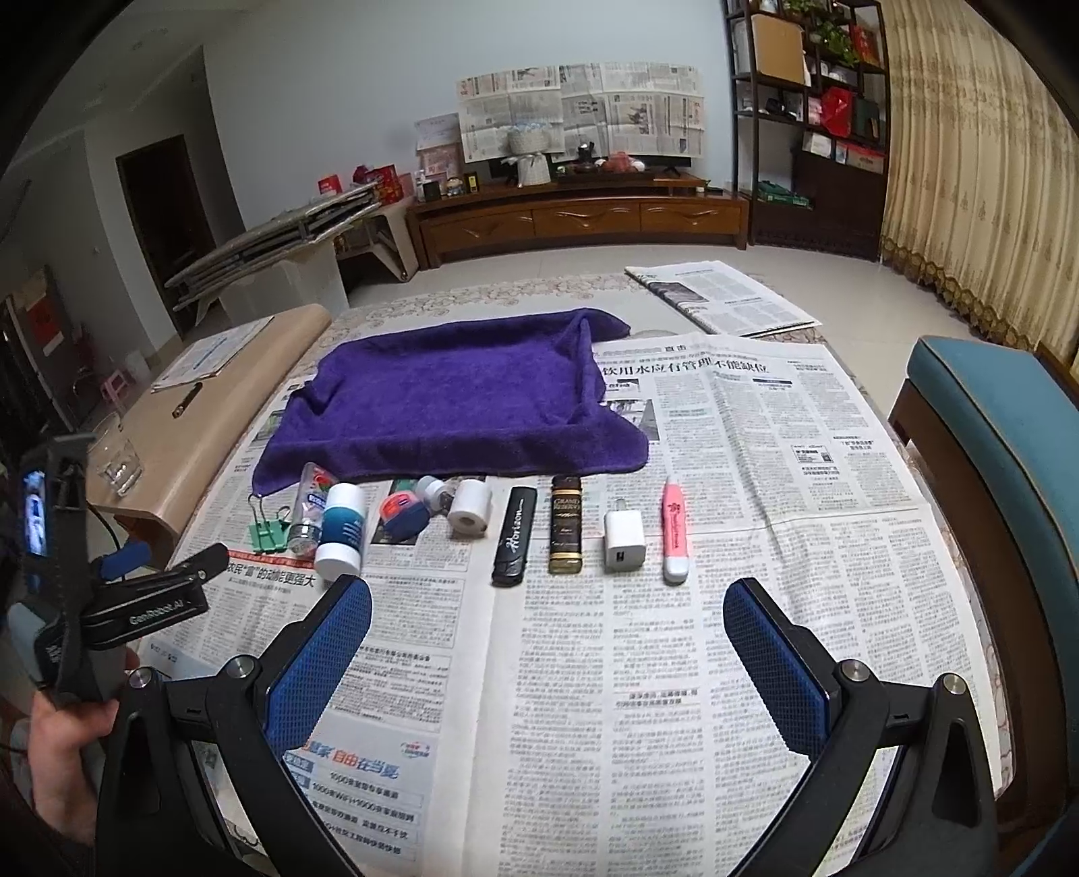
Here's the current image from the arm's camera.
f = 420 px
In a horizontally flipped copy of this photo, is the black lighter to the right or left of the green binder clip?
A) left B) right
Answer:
A)
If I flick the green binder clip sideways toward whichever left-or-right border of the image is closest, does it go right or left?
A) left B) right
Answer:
A)
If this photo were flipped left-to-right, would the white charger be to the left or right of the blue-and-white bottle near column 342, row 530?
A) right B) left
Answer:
B)
